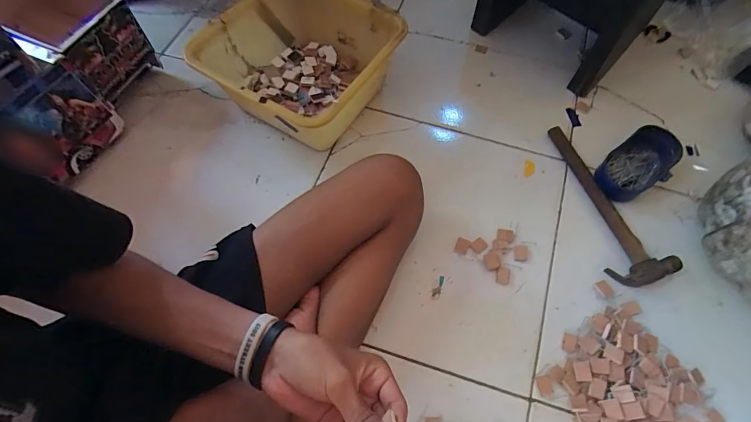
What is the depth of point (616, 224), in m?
0.610
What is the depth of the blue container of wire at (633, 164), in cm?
63.7
